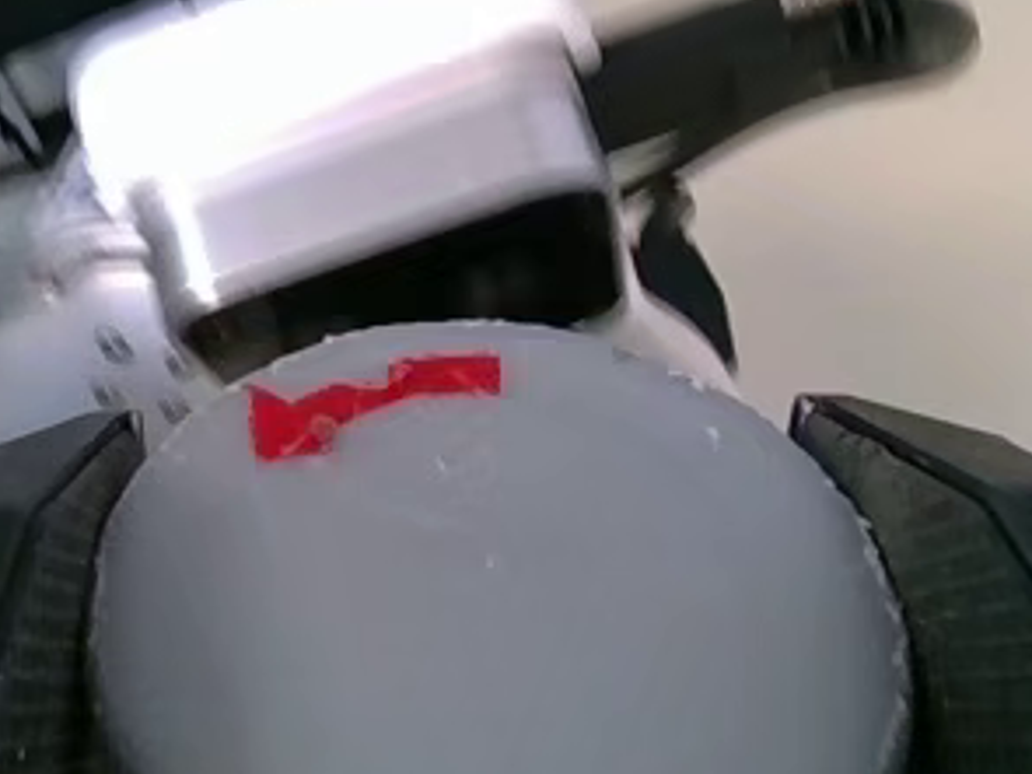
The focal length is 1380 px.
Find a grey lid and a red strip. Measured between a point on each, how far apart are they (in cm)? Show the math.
Grey lid: at (509, 695), depth: about 7.6 cm
Red strip: at (299, 429), depth: about 9.2 cm
Offset across the image: about 1.8 cm
Depth offset = 9.2 - 7.6 = 1.6 cm
Total distance = sqrt(offset across the image^2 + depth offset^2) = sqrt(1.8^2 + 1.6^2) = 2.4 cm
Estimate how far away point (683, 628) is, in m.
0.079
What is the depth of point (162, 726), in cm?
7.6
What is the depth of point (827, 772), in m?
0.073
